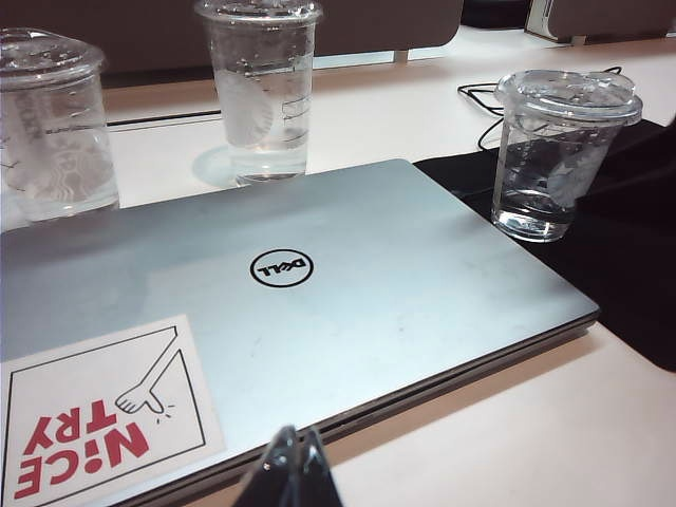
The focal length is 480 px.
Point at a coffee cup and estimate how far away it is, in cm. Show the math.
Location: (555, 158)
Opposite edges: (564, 233), (570, 71)
Apparent size = sqrt((570 - 564)^2 + (233 - 71)^2) = 162 px
Real size: about 12.0 cm
Depth = focal length * real size / apparent size = 480 * 12.0 / 162 = 35.6 cm
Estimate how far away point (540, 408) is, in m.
0.254
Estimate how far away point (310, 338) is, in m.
0.260
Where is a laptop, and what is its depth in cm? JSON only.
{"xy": [318, 286], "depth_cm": 29.6}
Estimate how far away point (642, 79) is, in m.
0.783
